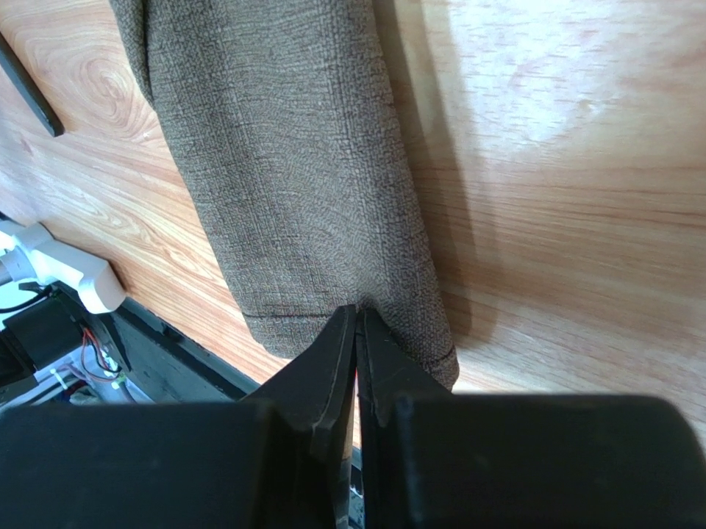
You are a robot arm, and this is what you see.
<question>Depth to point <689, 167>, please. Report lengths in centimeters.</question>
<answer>8.1 cm</answer>
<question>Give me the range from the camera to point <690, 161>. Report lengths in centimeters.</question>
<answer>8.0 cm</answer>
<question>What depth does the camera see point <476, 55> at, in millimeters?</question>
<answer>96 mm</answer>
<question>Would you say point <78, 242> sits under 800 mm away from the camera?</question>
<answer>yes</answer>
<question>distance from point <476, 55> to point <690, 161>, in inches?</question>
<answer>1.7 in</answer>
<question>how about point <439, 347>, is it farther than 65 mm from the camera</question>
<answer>yes</answer>
